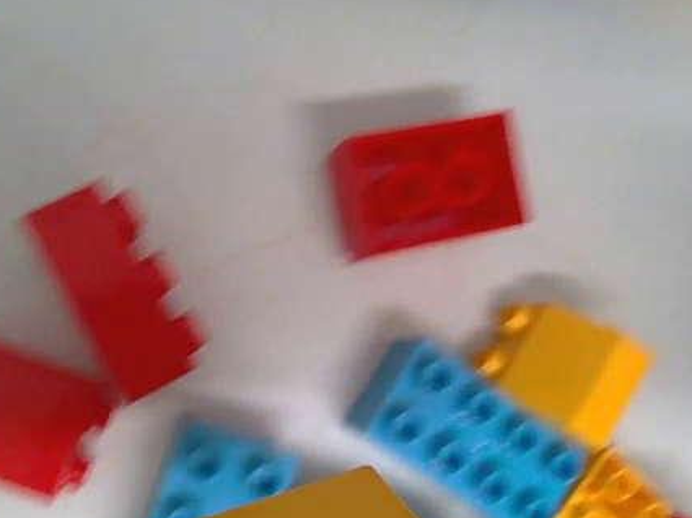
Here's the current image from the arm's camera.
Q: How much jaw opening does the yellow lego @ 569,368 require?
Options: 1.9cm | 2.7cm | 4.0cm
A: 4.0cm
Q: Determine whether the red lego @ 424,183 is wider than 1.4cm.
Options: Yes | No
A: Yes
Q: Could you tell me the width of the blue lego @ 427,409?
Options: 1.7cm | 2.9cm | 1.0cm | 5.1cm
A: 2.9cm
